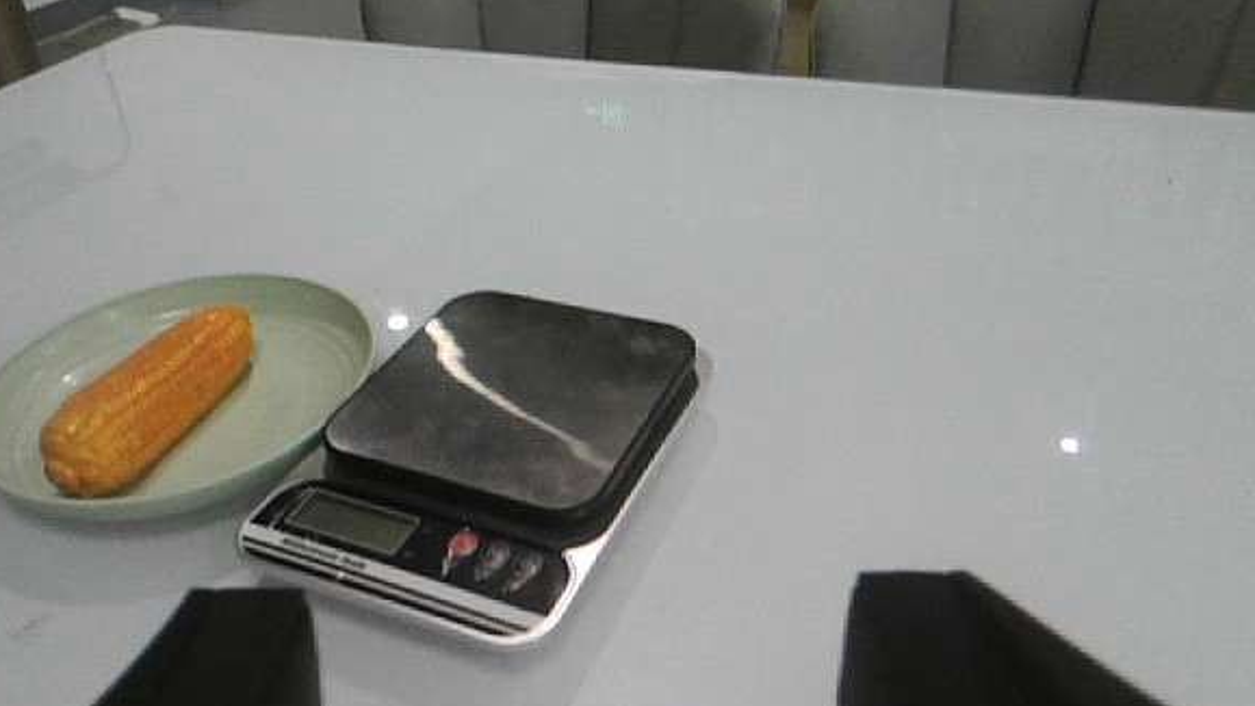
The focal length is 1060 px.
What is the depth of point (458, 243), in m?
0.700
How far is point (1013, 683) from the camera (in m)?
0.091
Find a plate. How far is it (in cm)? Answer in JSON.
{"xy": [313, 338], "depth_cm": 59.2}
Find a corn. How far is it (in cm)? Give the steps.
Position in the image: (135, 412)
Opposite edges: (55, 484), (243, 308)
Size in the image = sqrt((243 - 55)^2 + (484 - 308)^2) = 258 px
True size: about 13.1 cm
Distance from the camera = focal length * true size / size in the image = 1060 * 13.1 / 258 = 53.8 cm
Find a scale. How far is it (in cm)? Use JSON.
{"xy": [490, 455], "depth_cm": 44.9}
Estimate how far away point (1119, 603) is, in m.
0.412
